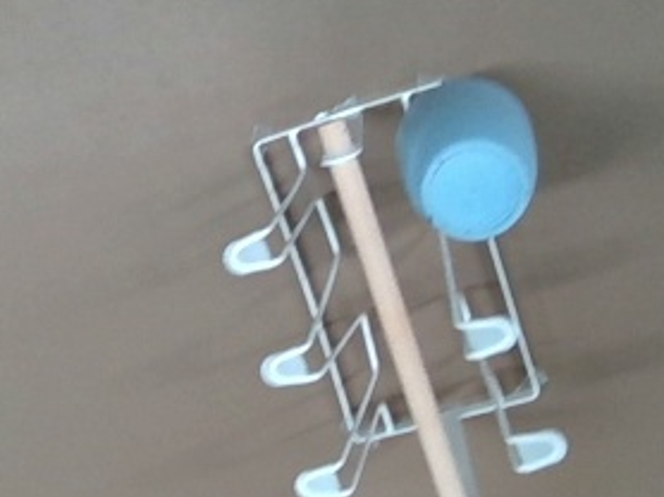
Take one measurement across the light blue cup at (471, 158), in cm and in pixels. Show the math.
Actual size ≈ 6.4 cm
Edge pixels: (405, 175), (532, 143)
Size in the image = √((532 - 405)² + (175 - 143)²) = 131 px
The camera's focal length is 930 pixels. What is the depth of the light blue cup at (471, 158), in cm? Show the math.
Distance from the camera = focal length × actual size / size in the image = 930 × 6.4 / 131 = 45.4 cm
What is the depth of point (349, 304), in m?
0.651
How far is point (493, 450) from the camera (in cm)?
66.1
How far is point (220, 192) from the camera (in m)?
0.646
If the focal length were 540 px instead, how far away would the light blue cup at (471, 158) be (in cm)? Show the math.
Distance from the camera = focal length × actual size / size in the image = 540 × 6.4 / 131 = 26.4 cm
